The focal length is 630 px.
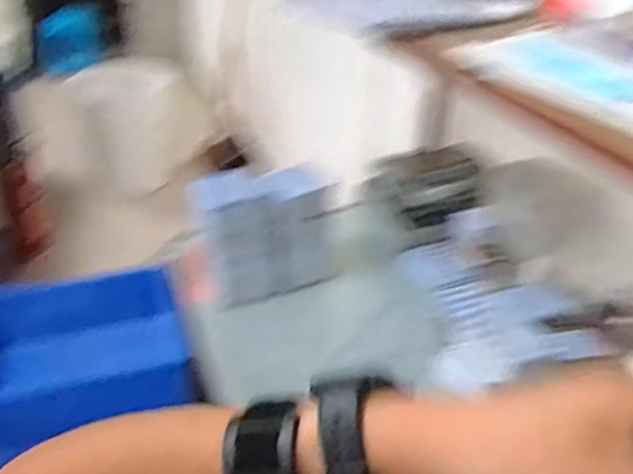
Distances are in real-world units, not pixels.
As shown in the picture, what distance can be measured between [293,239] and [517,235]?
1.494 ft

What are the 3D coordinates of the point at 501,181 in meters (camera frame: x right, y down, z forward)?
(0.370, -0.112, 1.294)

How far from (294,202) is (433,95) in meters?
0.539

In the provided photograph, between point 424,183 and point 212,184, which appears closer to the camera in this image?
point 212,184

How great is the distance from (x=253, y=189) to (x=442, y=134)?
21.44 inches

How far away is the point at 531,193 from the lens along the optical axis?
49.69 inches

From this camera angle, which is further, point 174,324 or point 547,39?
point 174,324

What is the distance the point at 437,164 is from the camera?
1.432 metres

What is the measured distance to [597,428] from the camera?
0.753 ft

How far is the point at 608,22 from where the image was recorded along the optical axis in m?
0.809

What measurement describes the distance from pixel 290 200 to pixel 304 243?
0.121 m

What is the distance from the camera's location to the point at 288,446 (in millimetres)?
266

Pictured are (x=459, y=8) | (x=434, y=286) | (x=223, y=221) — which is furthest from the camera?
(x=434, y=286)

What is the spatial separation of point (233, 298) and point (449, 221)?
515 mm

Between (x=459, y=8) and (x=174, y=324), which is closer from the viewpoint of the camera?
(x=459, y=8)

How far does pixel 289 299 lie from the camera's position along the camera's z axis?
134.2 cm

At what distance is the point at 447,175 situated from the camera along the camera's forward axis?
4.723 feet

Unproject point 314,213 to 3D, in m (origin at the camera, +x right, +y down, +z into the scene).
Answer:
(-0.004, -0.047, 1.259)

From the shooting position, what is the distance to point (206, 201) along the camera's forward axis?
1295mm

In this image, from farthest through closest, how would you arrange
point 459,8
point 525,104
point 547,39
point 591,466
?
1. point 459,8
2. point 547,39
3. point 525,104
4. point 591,466

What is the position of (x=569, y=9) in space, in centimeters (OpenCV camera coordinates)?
(32.1, -29.0, 82.6)

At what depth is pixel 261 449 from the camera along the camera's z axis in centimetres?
27.1

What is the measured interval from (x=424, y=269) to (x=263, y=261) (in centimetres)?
38.5
